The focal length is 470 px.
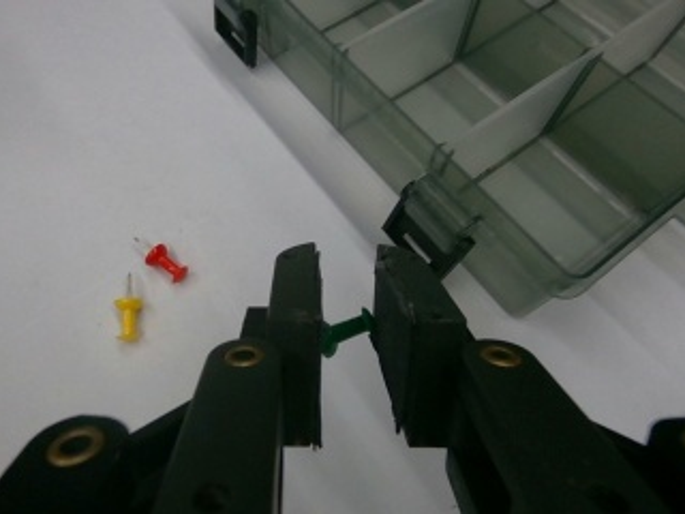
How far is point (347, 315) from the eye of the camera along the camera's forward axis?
15.4 cm

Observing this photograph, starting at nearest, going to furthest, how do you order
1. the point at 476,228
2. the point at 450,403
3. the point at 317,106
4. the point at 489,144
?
the point at 450,403, the point at 476,228, the point at 489,144, the point at 317,106

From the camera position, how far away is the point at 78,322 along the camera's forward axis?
15.1 centimetres

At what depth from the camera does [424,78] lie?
19.5 cm

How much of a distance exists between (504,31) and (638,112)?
5.5 centimetres

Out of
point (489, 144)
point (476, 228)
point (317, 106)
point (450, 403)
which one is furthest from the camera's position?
point (317, 106)

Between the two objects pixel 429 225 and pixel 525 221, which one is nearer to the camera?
pixel 429 225

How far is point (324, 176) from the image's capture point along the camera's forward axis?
0.176 metres

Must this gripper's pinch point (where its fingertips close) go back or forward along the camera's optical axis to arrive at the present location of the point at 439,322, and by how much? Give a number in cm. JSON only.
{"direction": "back", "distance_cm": 4.3}

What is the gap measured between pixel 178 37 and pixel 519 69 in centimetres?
14.4

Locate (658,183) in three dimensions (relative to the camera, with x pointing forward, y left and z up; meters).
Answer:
(0.158, -0.102, 0.024)

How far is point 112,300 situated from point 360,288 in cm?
8.5

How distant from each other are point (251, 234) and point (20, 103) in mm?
120

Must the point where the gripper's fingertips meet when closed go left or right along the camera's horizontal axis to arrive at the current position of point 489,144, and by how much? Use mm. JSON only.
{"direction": "right", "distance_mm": 47}

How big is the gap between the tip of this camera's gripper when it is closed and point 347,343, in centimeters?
4.4

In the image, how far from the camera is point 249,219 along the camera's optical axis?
0.551 feet

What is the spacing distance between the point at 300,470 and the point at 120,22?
20.6cm

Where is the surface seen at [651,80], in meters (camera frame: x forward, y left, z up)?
(0.197, -0.125, 0.072)

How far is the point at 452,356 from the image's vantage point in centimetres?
7.2

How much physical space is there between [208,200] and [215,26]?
0.081 metres

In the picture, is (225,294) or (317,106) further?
(317,106)

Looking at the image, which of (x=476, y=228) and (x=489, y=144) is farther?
(x=489, y=144)

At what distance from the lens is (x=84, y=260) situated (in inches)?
6.28

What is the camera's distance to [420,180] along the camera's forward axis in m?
0.138

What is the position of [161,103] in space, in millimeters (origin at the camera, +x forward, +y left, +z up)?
(188, 75, 64)

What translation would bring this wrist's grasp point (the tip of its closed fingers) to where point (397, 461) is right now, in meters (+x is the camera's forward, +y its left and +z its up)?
(0.025, -0.016, -0.054)

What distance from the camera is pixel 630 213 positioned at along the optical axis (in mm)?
172
